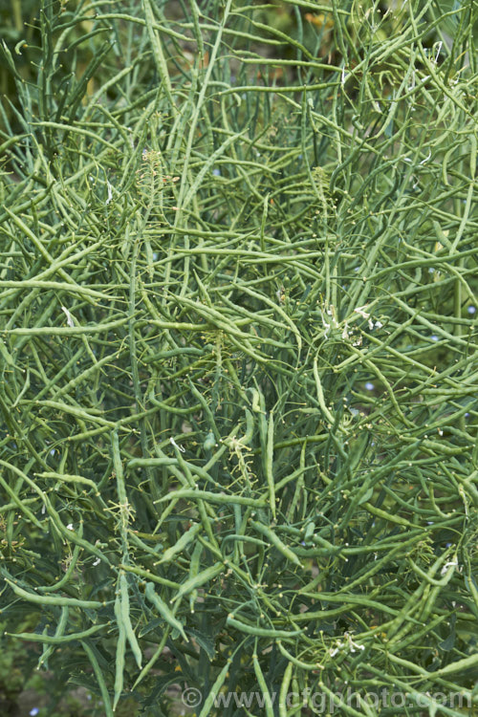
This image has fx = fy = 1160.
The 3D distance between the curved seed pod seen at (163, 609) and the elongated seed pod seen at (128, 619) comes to 3.0 cm.
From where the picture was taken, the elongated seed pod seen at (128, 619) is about 94.3 cm away.
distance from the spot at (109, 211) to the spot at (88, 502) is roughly 29.1 cm
